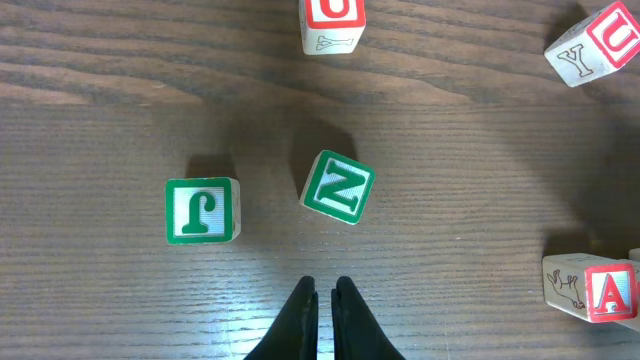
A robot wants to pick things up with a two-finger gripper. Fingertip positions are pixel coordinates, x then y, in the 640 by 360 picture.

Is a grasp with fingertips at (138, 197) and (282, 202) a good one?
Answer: Yes

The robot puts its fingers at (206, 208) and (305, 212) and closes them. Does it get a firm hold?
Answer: No

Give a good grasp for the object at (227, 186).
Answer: [[160, 210], [261, 207]]

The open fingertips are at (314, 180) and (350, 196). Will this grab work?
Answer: No

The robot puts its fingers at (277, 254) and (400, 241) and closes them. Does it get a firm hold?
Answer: No

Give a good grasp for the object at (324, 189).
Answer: [[288, 170], [375, 206]]

